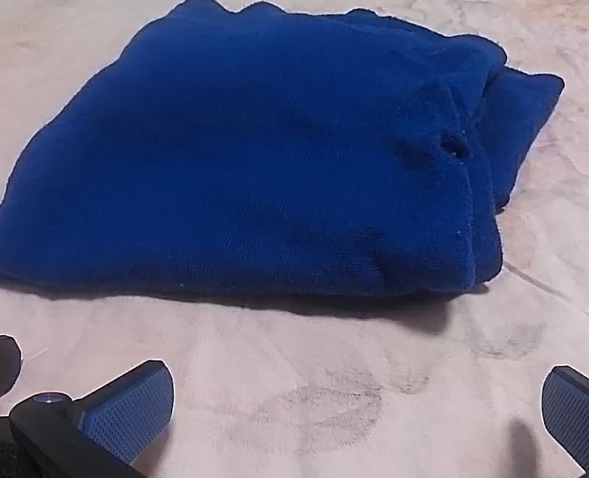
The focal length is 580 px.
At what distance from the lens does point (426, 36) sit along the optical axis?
326mm

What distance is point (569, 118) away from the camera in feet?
0.952

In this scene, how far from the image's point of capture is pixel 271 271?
19.0 cm

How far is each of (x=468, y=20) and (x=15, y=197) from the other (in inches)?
13.96

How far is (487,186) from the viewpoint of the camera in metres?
0.197

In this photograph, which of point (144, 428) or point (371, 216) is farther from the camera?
point (371, 216)

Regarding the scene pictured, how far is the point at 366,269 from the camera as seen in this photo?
0.181 m

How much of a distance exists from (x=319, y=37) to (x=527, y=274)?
16.6cm

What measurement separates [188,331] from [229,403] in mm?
34

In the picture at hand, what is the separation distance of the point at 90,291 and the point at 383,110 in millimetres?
140

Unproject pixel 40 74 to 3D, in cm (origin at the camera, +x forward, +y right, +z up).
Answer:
(40.3, -20.0, 12.5)

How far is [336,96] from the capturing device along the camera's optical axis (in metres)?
0.248

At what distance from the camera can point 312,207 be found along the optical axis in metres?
0.197

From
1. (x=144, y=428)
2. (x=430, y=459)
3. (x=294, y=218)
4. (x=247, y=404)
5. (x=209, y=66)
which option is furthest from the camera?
(x=209, y=66)

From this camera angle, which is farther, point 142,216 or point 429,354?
point 142,216

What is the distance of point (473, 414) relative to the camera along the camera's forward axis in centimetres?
15.9

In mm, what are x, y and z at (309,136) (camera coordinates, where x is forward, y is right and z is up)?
(235, 6, 42)

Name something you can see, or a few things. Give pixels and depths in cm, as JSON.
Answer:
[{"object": "folded blue garment", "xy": [257, 155], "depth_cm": 22.7}]
